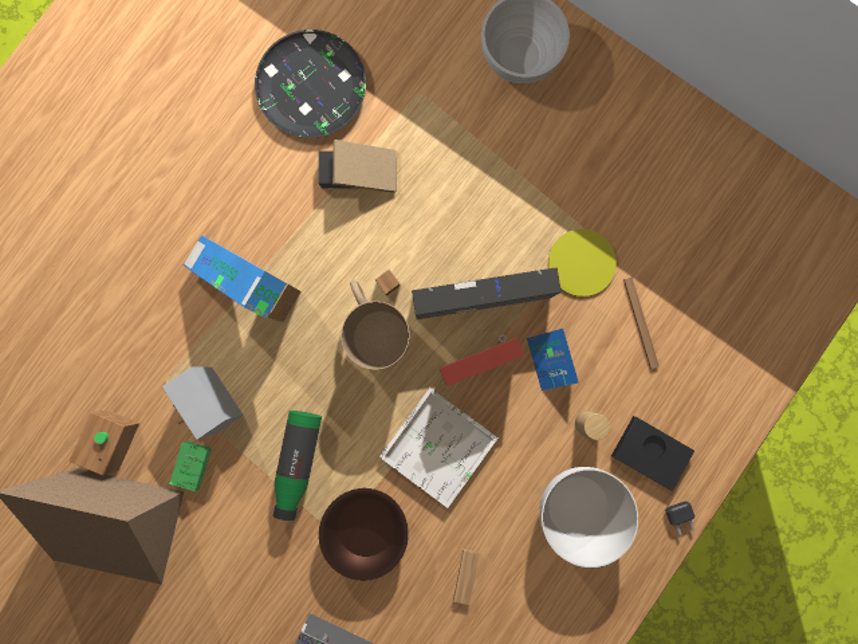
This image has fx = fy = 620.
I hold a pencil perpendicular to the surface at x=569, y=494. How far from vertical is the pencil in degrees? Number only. 0
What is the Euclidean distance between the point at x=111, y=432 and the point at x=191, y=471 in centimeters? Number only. 11
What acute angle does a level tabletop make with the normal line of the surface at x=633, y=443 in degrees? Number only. 89
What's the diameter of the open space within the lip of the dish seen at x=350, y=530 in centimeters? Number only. 11
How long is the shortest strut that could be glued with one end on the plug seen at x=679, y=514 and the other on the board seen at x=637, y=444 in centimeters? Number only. 2
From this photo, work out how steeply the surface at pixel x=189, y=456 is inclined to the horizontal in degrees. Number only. 0
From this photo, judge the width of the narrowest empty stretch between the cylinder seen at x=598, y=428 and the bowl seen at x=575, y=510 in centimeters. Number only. 4
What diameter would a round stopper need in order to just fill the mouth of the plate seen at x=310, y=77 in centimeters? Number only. 15
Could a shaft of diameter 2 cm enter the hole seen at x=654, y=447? yes
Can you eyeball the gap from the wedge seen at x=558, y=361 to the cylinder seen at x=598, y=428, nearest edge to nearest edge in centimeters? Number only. 4
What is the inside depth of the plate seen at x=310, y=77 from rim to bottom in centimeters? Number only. 1
